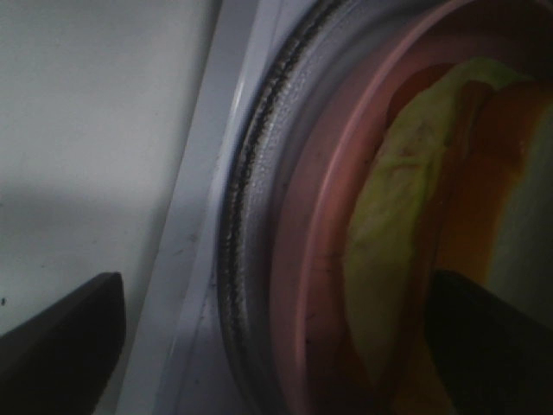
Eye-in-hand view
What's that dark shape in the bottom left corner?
It looks like one of the gripper's own fingertips.
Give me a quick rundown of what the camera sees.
A dim, blurry close-up of a pink rounded dish holding pale green and orange items, sitting inside a grey ring next to a pale flat surface, with dark gripper tips at the lower edges.
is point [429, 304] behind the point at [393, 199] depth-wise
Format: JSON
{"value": false}
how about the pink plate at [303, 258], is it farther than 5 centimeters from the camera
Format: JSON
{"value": true}
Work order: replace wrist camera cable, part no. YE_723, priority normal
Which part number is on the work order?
The part number is YE_723.
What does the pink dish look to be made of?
It looks like smooth plastic, though the dim light makes it hard to be certain.
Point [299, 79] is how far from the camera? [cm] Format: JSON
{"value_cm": 15.1}
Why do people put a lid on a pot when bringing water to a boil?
The lid traps heat and steam, so the water boils faster.
